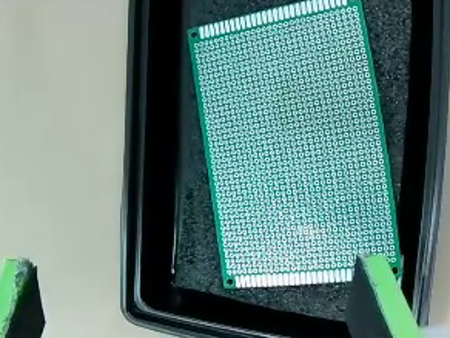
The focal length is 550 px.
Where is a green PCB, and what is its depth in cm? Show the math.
Pixel: (285, 81)
Opposite edges: (275, 9), (314, 282)
Size in the image = sqrt((314 - 275)^2 + (282 - 9)^2) = 276 px
Real size ≈ 11.9 cm
Depth = focal length * real size / size in the image = 550 * 11.9 / 276 = 23.7 cm
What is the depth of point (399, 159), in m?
0.212
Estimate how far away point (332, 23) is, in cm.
22.1
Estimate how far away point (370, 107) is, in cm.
21.5
